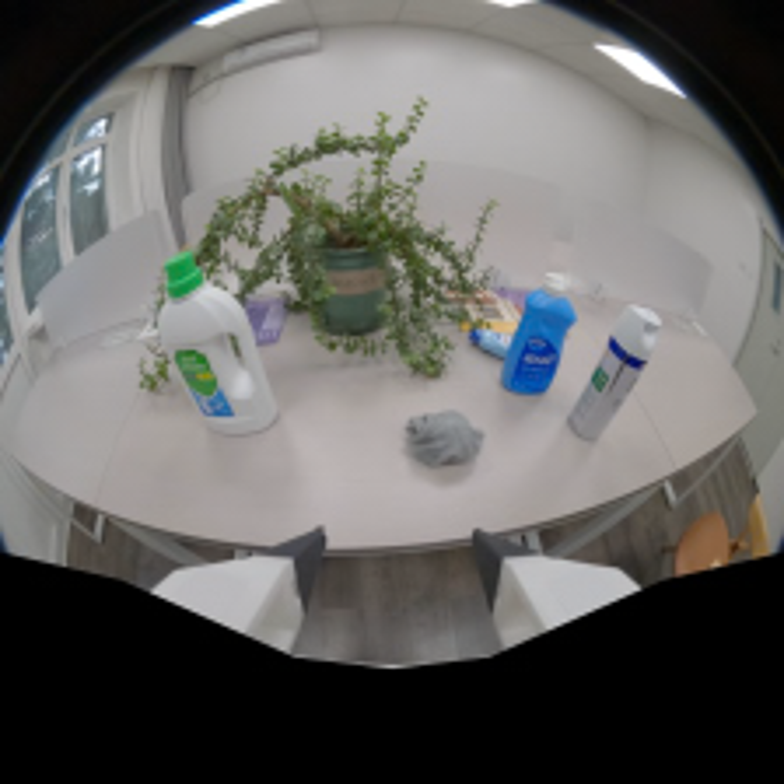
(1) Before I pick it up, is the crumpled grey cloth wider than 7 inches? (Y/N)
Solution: N.
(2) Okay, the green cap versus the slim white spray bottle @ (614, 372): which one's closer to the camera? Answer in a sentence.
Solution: Of the green cap and the slim white spray bottle @ (614, 372), the camera is closer to the green cap.
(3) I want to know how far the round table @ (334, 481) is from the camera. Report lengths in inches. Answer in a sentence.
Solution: The estimated depth of the round table from the camera is 13.9 inches.
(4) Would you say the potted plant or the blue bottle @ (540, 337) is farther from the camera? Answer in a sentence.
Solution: Between the potted plant and the blue bottle @ (540, 337), the object deeper in the scene is the potted plant.
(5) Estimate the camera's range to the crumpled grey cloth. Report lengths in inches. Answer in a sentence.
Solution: The depth of the crumpled grey cloth is 13.4 inches.
